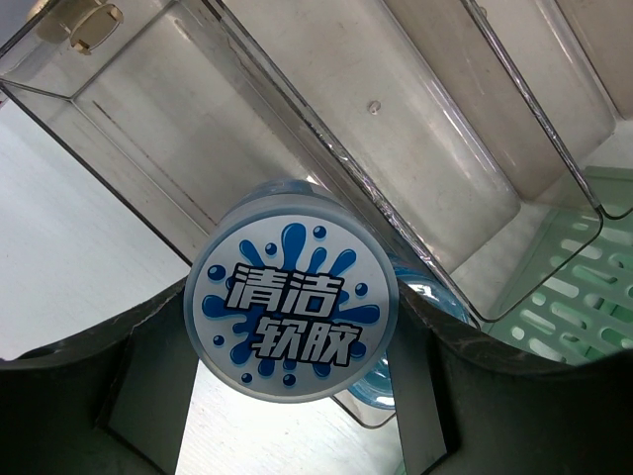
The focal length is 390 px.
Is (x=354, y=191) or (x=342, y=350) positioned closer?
(x=342, y=350)

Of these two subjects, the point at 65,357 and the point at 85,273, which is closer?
the point at 65,357

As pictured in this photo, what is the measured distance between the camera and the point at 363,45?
21.0 centimetres

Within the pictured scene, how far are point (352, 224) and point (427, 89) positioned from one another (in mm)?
149

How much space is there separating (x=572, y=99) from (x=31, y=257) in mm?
328

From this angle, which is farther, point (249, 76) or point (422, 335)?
point (249, 76)

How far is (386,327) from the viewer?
0.117 meters

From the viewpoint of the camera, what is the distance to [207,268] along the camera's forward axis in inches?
4.26

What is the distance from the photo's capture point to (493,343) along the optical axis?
83 millimetres

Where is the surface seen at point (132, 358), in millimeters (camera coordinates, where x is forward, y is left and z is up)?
(81, 37, -25)

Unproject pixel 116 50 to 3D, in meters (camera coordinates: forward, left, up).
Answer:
(0.193, 0.097, 0.096)

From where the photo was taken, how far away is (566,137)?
0.779ft

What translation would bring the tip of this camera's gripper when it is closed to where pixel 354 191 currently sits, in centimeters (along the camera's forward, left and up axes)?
(7.6, -3.2, 4.6)

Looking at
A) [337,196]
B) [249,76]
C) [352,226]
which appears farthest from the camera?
[337,196]

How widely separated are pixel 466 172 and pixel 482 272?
0.067 m

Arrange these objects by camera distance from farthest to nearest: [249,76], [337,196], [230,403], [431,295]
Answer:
[230,403] → [337,196] → [249,76] → [431,295]

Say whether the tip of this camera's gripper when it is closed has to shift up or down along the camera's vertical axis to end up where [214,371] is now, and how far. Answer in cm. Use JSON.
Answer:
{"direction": "down", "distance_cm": 2.2}

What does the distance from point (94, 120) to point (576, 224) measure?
0.277 meters

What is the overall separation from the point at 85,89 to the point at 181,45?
0.178 ft

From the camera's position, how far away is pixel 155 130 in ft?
0.676

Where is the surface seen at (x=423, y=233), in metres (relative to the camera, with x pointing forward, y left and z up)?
(0.239, -0.071, 0.005)

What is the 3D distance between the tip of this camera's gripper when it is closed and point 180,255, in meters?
0.099

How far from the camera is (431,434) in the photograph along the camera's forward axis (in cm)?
8.3

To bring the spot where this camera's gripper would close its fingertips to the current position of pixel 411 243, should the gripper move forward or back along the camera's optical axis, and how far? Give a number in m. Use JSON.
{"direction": "forward", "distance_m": 0.073}

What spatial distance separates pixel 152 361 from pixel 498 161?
222 millimetres

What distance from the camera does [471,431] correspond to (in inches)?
2.57

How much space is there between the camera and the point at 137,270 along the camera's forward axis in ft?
0.727
